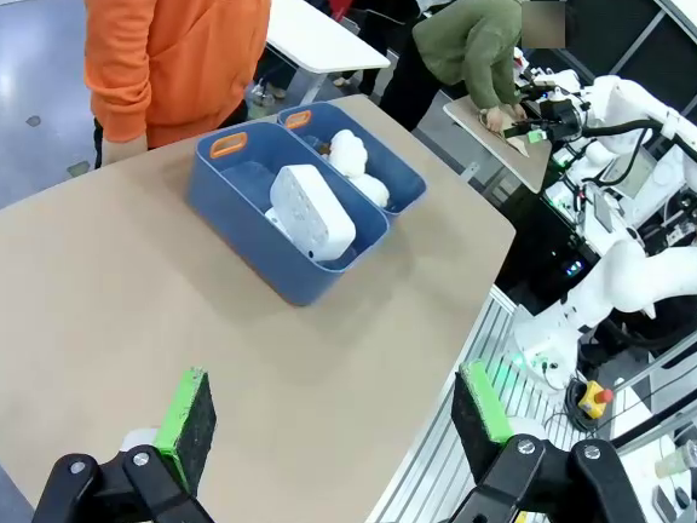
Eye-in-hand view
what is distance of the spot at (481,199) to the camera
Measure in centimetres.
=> 117.5
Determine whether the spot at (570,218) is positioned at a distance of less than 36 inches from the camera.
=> no
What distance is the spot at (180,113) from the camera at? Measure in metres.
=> 0.719
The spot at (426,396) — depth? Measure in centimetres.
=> 62.6
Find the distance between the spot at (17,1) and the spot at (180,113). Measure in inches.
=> 116.6
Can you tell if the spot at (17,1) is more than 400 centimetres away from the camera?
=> no
